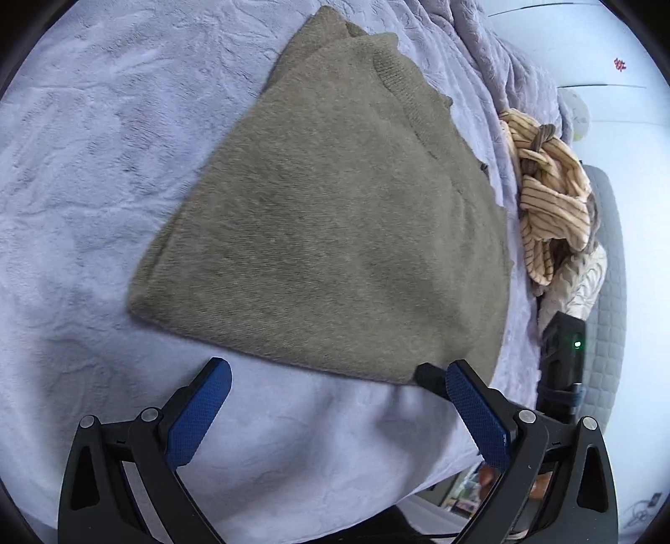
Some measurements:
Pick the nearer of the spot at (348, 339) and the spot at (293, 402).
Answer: The spot at (293, 402).
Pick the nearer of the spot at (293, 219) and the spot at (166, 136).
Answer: The spot at (166, 136).
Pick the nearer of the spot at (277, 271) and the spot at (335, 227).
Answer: The spot at (277, 271).
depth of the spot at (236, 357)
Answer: Around 4.4 inches.
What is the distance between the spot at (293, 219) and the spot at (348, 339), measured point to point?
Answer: Around 3.1 inches.
